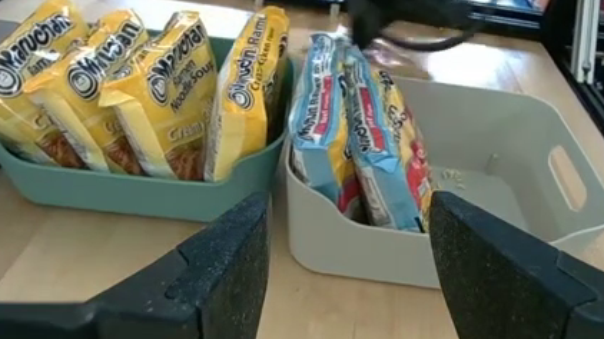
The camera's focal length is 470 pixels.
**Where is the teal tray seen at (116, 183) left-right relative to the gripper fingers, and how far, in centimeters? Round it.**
Taken left-right from the claw, the teal tray seen at (116, 183) is located 13 cm left.

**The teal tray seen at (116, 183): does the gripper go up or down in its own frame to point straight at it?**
In gripper coordinates, pointing straight at the teal tray seen at (116, 183) requires the gripper to move down.

